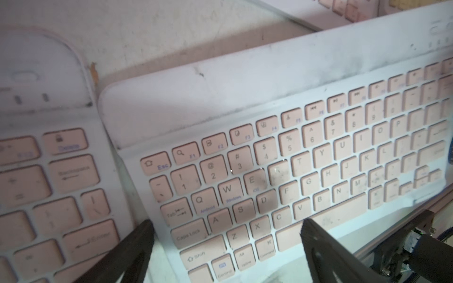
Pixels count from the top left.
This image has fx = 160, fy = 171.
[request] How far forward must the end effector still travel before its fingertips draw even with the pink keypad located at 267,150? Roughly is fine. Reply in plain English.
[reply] Along the tool axis, the pink keypad sits beyond the tool tip by 1 in.
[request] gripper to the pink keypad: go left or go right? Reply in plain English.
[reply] Relative to my fingers, the pink keypad is on my right.
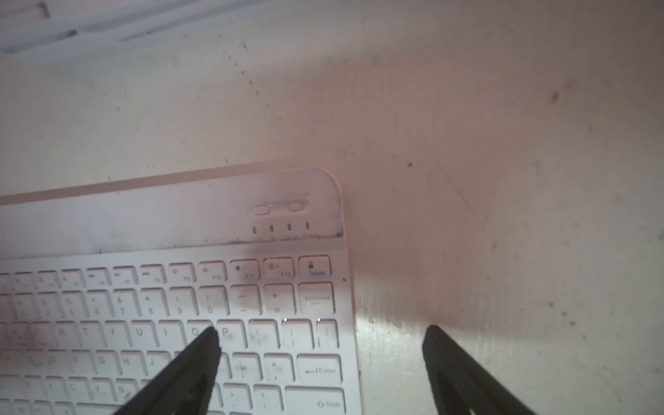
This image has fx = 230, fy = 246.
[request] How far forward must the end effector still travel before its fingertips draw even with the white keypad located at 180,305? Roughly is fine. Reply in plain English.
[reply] Along the tool axis, the white keypad located at 180,305 sits beyond the tool tip by 1 in.
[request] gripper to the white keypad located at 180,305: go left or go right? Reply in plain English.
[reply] Relative to my fingers, the white keypad located at 180,305 is on my left.
